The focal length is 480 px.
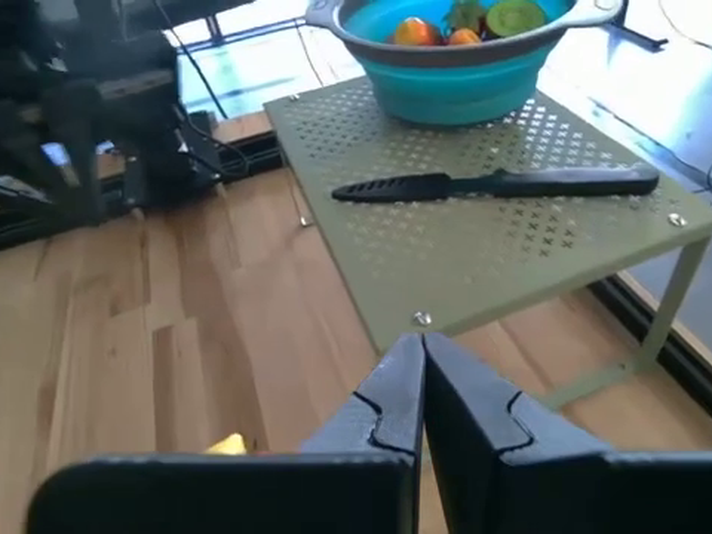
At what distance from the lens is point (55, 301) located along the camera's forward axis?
1.760 feet

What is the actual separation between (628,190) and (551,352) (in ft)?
0.523

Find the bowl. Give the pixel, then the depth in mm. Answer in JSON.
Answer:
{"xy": [454, 67], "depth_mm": 321}

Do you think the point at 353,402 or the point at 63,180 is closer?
the point at 353,402

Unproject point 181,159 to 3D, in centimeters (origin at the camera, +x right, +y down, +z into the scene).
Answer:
(-22.4, -13.8, 62.8)

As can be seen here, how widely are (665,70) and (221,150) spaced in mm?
2643

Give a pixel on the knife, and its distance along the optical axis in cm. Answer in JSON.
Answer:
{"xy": [493, 184], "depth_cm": 32.3}

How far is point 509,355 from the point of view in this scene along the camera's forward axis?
0.407 meters

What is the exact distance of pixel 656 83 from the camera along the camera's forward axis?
2.319m

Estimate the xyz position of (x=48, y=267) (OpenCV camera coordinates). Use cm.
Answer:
(-36.4, 0.1, 58.2)

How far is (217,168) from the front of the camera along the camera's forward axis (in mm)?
639

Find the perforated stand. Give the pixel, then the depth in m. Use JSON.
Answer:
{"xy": [521, 223], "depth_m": 0.303}

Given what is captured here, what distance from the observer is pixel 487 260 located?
0.285 metres

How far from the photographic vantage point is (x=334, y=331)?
453 mm

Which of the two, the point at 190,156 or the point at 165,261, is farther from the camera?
the point at 190,156

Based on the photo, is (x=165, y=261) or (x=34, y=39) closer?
(x=34, y=39)

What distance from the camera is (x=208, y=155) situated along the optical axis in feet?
2.143

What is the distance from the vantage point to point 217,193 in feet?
2.114

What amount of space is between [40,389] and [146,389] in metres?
0.104

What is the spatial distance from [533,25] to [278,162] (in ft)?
1.266
